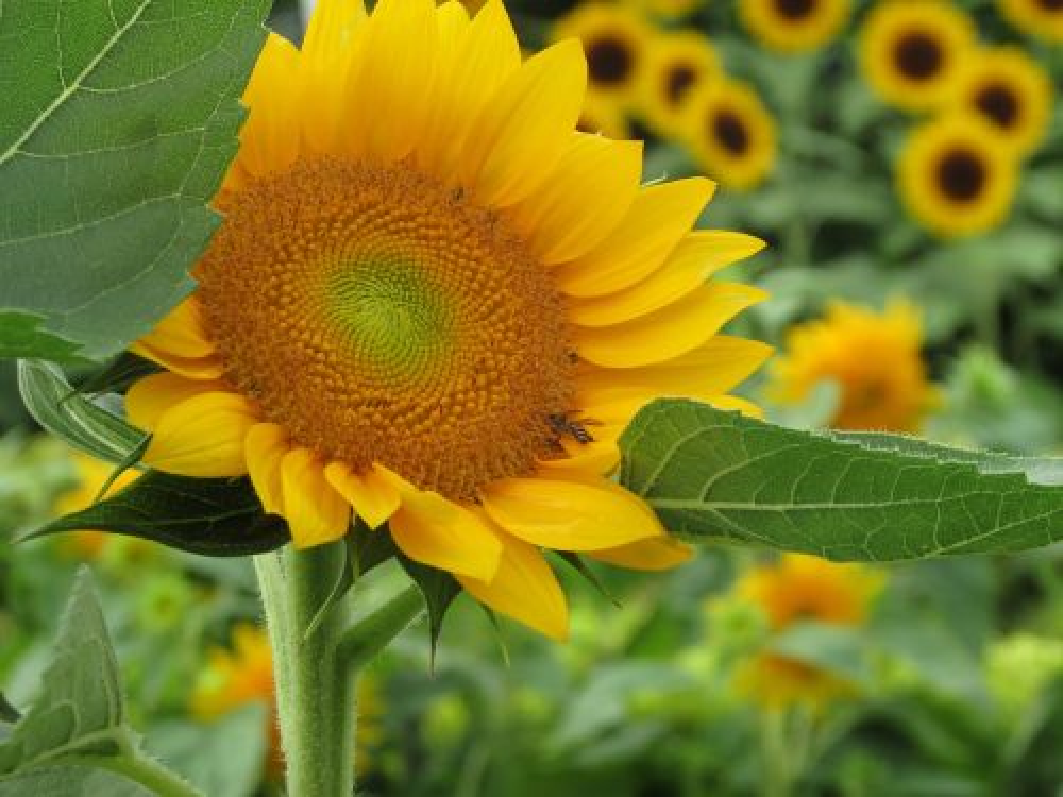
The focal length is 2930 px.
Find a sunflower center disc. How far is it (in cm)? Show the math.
Location: (387, 321)
Endpoints: (226, 219), (553, 432)
Size in pixels = √((553 − 226)² + (432 − 219)²) = 390 px
True size ≈ 9.9 cm
Depth = focal length × true size / size in pixels = 2930 × 9.9 / 390 = 74.4 cm
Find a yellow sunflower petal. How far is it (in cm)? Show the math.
Location: (668, 279)
Endpoints: (579, 324), (751, 236)
Size in pixels = √((751 − 579)² + (324 − 236)²) = 193 px
True size ≈ 4.9 cm
Depth = focal length × true size / size in pixels = 2930 × 4.9 / 193 = 74.4 cm
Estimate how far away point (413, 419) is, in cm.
73.6
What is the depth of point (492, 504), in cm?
71.5
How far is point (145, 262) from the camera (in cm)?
65.7
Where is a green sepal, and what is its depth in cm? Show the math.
Location: (183, 515)
Endpoints: (24, 536), (285, 523)
Size in pixels = √((285 − 24)² + (536 − 523)²) = 261 px
True size ≈ 6.1 cm
Depth = focal length × true size / size in pixels = 2930 × 6.1 / 261 = 68.5 cm
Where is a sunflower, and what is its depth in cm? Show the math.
Location: (859, 366)
Endpoints: (785, 351), (936, 392)
Size in pixels = √((936 − 785)² + (392 − 351)²) = 156 px
True size ≈ 9.2 cm
Depth = focal length × true size / size in pixels = 2930 × 9.2 / 156 = 172.8 cm
